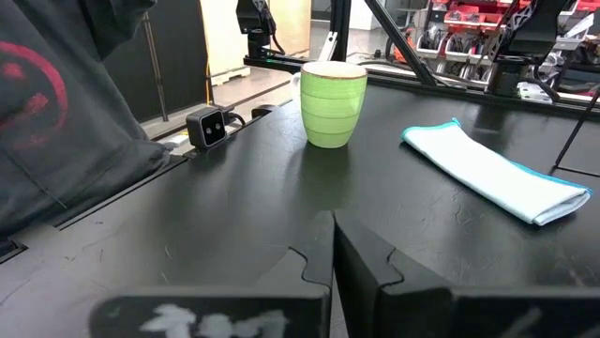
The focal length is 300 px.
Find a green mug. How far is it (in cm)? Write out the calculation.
Location: (328, 85)
Edges: (323, 147), (330, 61)
Apparent size = sqrt((330 - 323)^2 + (147 - 61)^2) = 86 px
Actual size ≈ 11.8 cm
Distance = focal length * actual size / apparent size = 300 * 11.8 / 86 = 41.2 cm
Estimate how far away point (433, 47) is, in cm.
212.4
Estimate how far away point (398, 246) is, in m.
0.280
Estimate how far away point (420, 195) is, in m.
0.347
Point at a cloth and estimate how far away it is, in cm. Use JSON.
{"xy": [536, 196], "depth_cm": 31.8}
